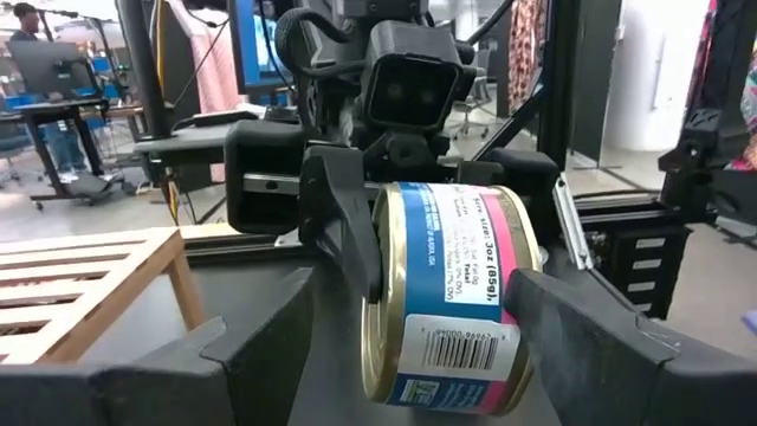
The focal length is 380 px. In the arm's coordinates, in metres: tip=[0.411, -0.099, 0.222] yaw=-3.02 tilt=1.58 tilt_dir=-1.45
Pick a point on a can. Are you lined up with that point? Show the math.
Can: at (442, 350)
Going straight down, the gripper lands at: (417, 283)
Offset right in the picture ≈ 0.006 m
Offset up in the picture ≈ -0.007 m
Picture right, in the arm's axes = (cos(yaw), sin(yaw)) = (cos(-3.02), sin(-3.02)) = (-0.993, -0.121)
Picture up, in the arm's axes = (-sin(yaw), cos(yaw)) = (0.121, -0.993)
Move = offset right × picture right + offset up × picture up = 0.006 × (-0.993, -0.121) + (-0.007) × (0.121, -0.993) = (-0.007, 0.006) m
New position = tip + move = (0.411, -0.099) + (-0.007, 0.006) = (0.404, -0.093) m
Length of the move = √((-0.007)² + 0.006²) = 0.009 m
Lined up (within 0.02 m)? 0.009 < 0.02, so yes
